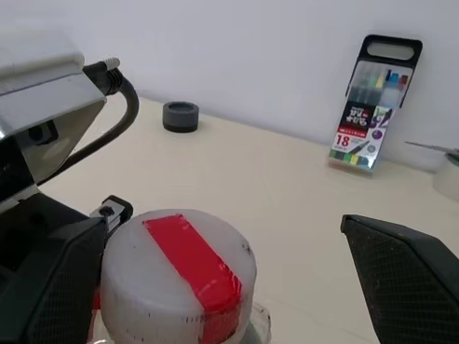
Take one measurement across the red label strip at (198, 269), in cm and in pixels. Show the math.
Physical size ≈ 3.2 cm
Edges: (174, 215), (229, 336)
Size in the image = √((229 - 174)² + (336 - 215)²) = 133 px
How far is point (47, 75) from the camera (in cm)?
9.4
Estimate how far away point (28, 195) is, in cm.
13.0
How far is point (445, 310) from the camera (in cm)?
6.4
